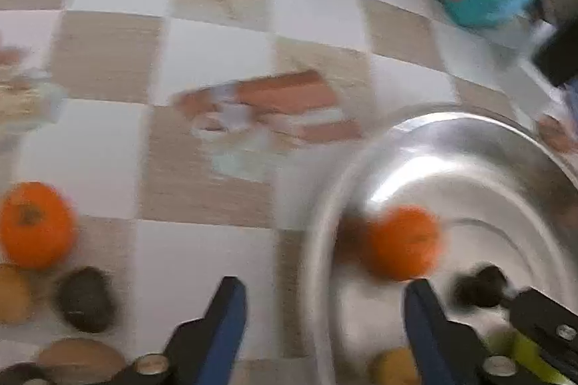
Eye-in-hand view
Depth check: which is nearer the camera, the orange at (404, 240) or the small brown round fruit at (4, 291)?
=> I'd say the small brown round fruit.
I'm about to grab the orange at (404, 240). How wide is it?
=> The orange at (404, 240): about 3.6 cm.
